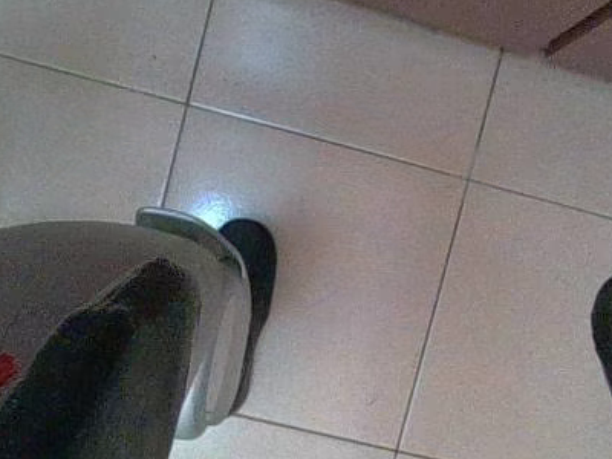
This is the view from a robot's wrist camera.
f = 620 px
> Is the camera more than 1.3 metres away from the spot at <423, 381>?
No.
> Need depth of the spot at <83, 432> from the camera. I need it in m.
0.063 metres.
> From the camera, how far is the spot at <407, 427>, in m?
0.643 metres.
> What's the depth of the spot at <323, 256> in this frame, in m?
0.632 metres.
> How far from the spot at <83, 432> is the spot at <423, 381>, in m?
0.614 metres.
